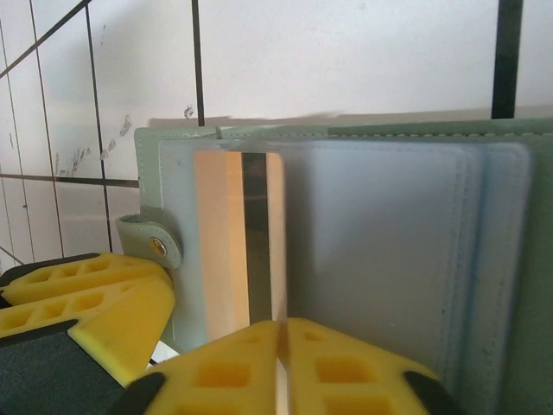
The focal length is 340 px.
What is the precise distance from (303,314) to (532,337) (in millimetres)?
54

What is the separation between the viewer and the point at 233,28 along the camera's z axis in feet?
0.373

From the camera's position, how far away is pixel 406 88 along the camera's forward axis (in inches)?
3.10

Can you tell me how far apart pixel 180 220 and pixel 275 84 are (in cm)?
6.7

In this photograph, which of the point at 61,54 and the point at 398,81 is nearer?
the point at 398,81

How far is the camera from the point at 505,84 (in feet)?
0.217

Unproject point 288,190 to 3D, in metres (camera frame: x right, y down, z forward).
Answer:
(0.003, -0.006, 0.096)

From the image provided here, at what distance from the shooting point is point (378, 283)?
8.1cm

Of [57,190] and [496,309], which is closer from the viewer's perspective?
[496,309]

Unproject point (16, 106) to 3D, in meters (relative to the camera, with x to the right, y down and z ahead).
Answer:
(-0.242, -0.097, 0.315)

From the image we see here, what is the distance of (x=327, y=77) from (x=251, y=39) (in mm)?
33

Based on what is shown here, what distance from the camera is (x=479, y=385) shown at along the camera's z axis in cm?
7.0

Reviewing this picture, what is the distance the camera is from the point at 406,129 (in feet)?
0.263

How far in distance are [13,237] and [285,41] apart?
45.0cm

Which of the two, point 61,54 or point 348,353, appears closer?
point 348,353

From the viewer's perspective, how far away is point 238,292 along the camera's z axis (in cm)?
11.3

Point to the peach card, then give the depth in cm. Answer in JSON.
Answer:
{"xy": [229, 251], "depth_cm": 11.3}

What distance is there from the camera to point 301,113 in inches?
3.93
